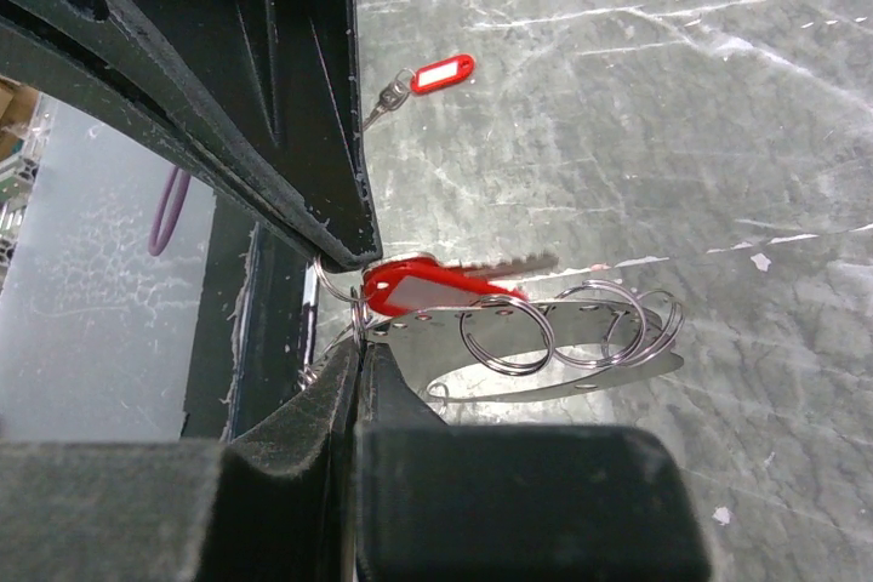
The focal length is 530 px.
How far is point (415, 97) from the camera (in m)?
0.382
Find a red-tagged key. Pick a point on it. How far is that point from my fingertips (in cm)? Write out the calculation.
Where the fingertips would meet: at (367, 354), depth ~ 14.9 cm
Red-tagged key: at (444, 73), depth ~ 36.8 cm
Forward = object depth - fingertip depth = 36.8 - 14.9 = 21.9 cm
Right of the fingertips ~ 4.5 cm
Down from the fingertips ~ -17.0 cm
Distance = sqrt(forward**2 + right**2 + down**2) = sqrt(21.9**2 + 4.5**2 + (-17.0)**2) = 28.1 cm
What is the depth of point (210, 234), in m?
0.451
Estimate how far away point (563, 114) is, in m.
0.313
